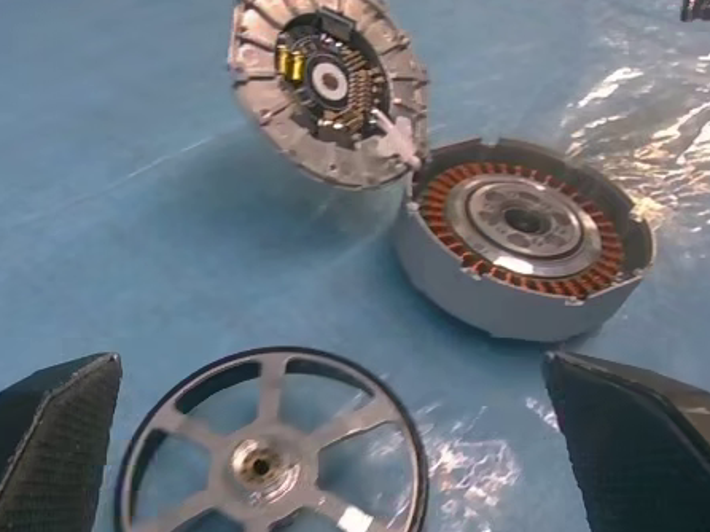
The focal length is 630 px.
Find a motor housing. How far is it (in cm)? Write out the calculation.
Position in the image: (451, 271)
Opposite edges: (413, 187), (629, 296)
Size in the image = sqrt((629 - 413)^2 + (296 - 187)^2) = 242 px
Real size: about 8.7 cm
Distance = focal length * real size / size in the image = 630 * 8.7 / 242 = 22.6 cm
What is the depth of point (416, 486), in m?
0.168
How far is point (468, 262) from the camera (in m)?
0.223
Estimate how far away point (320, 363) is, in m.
0.185
